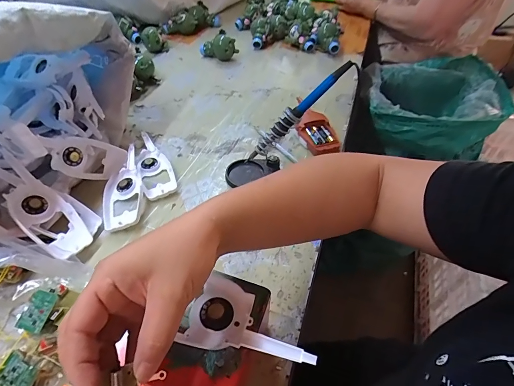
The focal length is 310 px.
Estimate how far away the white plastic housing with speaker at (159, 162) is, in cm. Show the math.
Edge pixels: (143, 131), (162, 198)
Real span across the line of sight ≈ 11.8 cm
Span in pixels = sqrt((162 - 143)^2 + (198 - 131)^2) = 70 px
Distance from the camera = focal length * real span / span in pixels = 310 * 11.8 / 70 = 52.3 cm
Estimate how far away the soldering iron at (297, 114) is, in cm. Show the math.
Edge pixels: (348, 60), (251, 159)
Real span across the line of sight ≈ 20.3 cm
Span in pixels = sqrt((348 - 251)^2 + (159 - 60)^2) = 139 px
Distance from the camera = focal length * real span / span in pixels = 310 * 20.3 / 139 = 45.3 cm
